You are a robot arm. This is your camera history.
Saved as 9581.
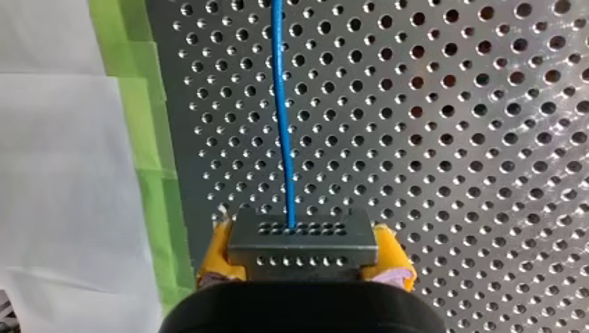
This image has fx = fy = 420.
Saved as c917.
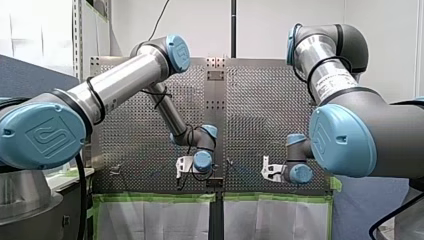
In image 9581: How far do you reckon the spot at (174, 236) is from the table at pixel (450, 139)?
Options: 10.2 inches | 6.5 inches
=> 10.2 inches
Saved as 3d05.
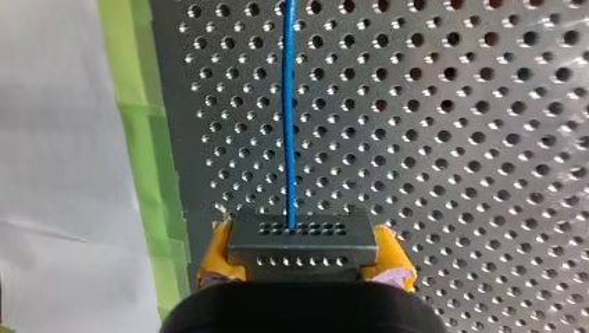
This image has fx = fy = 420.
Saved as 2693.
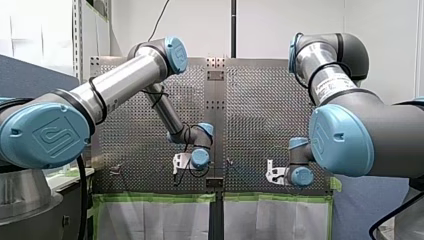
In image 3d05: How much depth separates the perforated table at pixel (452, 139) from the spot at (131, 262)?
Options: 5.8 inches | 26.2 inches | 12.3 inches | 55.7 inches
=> 5.8 inches
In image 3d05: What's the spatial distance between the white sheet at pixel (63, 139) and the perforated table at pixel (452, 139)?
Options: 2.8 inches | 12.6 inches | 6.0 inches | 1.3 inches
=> 12.6 inches
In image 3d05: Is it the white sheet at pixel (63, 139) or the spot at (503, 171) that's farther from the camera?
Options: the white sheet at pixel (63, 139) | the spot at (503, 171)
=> the white sheet at pixel (63, 139)
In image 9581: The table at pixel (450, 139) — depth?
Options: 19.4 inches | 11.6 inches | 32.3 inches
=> 11.6 inches
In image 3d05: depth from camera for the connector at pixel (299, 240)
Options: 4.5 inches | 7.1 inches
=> 4.5 inches
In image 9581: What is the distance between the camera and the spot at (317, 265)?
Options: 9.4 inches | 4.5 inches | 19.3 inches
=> 4.5 inches
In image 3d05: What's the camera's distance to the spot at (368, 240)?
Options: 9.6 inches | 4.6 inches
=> 4.6 inches
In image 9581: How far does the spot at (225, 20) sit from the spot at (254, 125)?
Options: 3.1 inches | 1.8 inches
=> 3.1 inches
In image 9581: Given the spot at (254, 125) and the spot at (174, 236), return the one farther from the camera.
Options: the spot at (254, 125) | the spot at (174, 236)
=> the spot at (174, 236)
